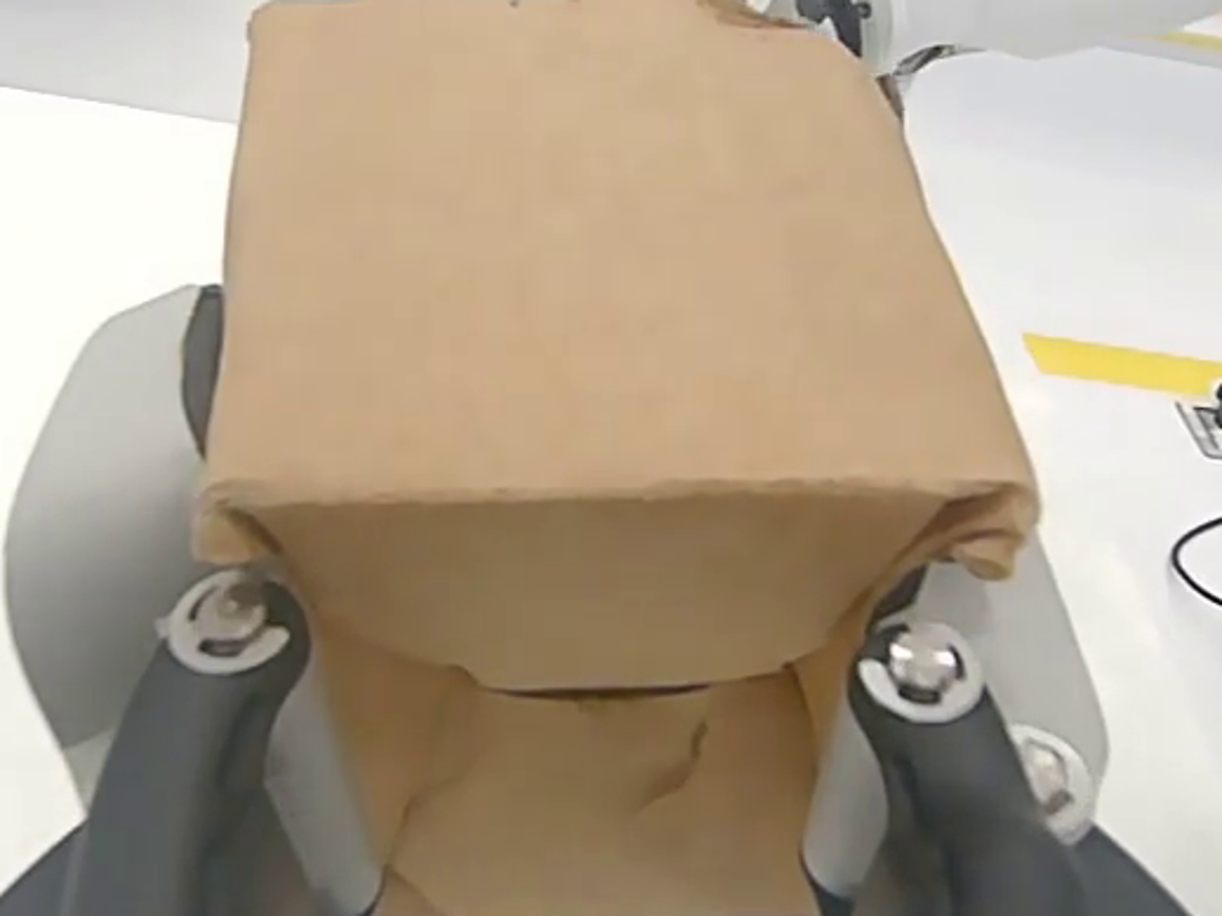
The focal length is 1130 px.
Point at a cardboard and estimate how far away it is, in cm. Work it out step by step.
Position in the image: (611, 377)
Opposite edges: (208, 453), (1023, 453)
Apparent span = 1023 − 208 = 815 px
Actual span ≈ 7.0 cm
Distance = focal length × actual span / apparent span = 1130 × 7.0 / 815 = 9.7 cm
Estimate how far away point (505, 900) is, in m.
0.127
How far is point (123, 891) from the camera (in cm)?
7.3
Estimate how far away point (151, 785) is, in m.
0.080
